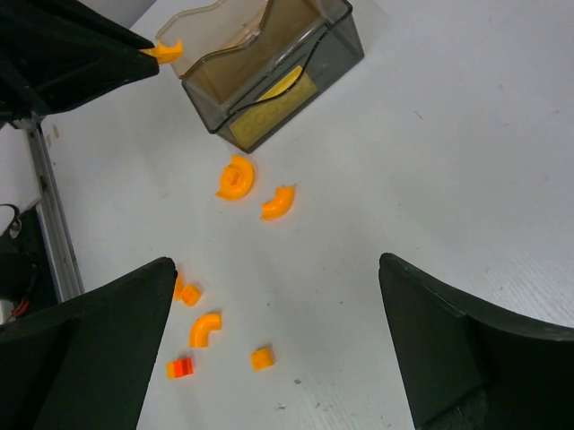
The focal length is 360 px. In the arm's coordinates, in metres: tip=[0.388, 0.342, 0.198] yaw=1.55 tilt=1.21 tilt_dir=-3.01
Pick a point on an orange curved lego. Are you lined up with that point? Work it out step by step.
Orange curved lego: pixel (208, 322)
Where the gripper would land if lowered straight down: (361, 294)
Offset right in the picture ≈ -0.152 m
Offset up in the picture ≈ -0.020 m
Picture right, in the arm's axes = (cos(yaw), sin(yaw)) = (cos(1.55), sin(1.55)) = (0.021, 1.000)
Picture up, in the arm's axes = (-sin(yaw), cos(yaw)) = (-1.000, 0.021)
Move = offset right * picture right + offset up * picture up = -0.152 * (0.021, 1.000) + (-0.020) * (-1.000, 0.021) = (0.017, -0.152) m
Goal = tip + move = (0.388, 0.342) + (0.017, -0.152) = (0.405, 0.190) m
Length of the move = sqrt(0.017^2 + (-0.152)^2) = 0.153 m
Lined up (within 0.02 m)? 0.153 >= 0.02, so no
